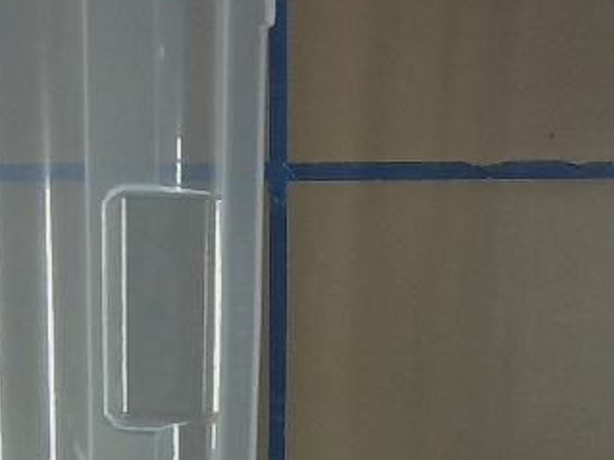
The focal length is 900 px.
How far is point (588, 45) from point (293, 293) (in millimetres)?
206

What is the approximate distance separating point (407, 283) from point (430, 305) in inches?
0.72

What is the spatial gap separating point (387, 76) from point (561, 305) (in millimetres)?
162

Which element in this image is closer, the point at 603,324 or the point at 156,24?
the point at 156,24

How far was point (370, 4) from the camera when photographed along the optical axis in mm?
485

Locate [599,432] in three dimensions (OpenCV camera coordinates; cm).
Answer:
(17.1, 11.8, 52.9)

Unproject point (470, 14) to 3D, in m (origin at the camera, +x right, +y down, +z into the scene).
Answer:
(0.085, -0.113, 0.492)

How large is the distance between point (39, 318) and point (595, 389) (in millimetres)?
320

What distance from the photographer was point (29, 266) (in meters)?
0.48

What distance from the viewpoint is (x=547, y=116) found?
0.50 metres

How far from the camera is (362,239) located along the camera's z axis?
500 mm

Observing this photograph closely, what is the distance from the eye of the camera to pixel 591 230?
0.51 metres

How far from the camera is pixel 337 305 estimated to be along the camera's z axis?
0.50 m

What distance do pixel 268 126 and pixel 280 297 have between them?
9.4 cm

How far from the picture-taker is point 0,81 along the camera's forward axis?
1.538 ft

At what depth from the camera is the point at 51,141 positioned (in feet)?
1.56

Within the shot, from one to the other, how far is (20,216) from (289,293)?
0.15m

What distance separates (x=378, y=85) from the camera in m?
0.49

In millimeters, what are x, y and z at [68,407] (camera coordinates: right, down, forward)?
(-135, 100, 493)

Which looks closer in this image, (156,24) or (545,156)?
(156,24)
